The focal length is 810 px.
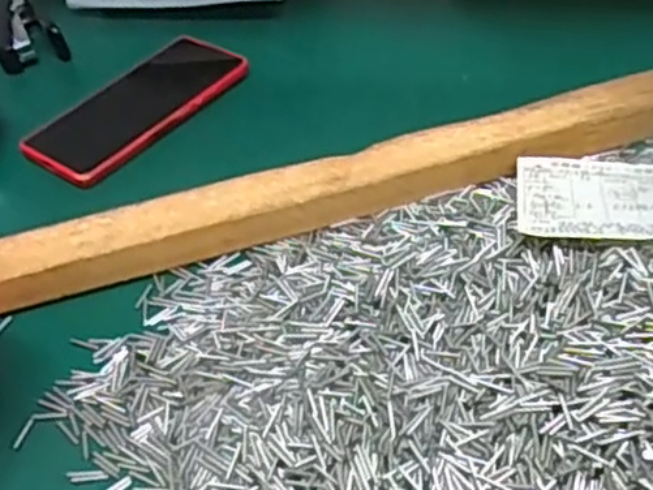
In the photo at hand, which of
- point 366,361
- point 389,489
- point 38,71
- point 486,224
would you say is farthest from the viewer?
point 38,71

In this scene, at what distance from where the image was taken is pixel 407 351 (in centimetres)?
40.4

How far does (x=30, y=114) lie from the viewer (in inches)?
25.15

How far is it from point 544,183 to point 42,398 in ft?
0.976

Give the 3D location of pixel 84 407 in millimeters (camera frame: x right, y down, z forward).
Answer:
(-123, 82, 414)

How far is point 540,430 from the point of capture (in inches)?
14.36

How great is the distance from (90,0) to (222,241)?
0.328 m

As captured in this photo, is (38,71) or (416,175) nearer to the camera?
(416,175)

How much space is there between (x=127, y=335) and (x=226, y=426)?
89 mm

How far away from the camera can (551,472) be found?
1.164 feet

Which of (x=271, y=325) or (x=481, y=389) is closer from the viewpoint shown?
(x=481, y=389)

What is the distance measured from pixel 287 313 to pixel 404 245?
0.253 ft

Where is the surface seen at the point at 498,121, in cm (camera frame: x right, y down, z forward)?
(10.7, -7.7, 50.7)

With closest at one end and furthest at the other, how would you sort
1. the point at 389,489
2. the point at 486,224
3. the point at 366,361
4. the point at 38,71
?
the point at 389,489, the point at 366,361, the point at 486,224, the point at 38,71

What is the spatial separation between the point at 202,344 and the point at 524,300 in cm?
16.9

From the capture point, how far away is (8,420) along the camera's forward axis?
41.2 centimetres

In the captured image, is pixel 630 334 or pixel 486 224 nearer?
pixel 630 334

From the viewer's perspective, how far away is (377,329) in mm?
416

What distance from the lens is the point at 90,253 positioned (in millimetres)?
462

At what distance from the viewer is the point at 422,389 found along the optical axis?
38.7cm

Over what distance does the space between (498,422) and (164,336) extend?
18.1cm

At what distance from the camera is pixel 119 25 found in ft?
2.436

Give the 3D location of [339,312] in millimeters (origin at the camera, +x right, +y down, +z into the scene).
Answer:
(7, 35, 425)
